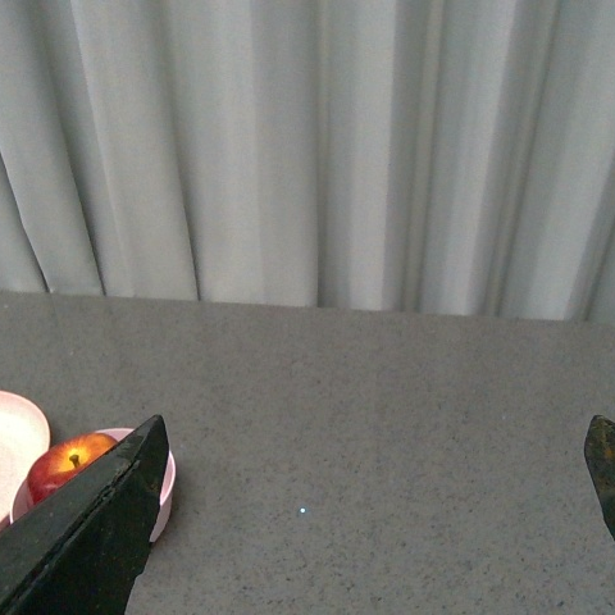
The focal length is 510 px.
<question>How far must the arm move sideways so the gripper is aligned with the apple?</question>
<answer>Left by 0.193 m.</answer>
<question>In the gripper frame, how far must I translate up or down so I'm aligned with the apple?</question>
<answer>Down by 0.206 m.</answer>
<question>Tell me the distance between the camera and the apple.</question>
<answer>0.362 m.</answer>
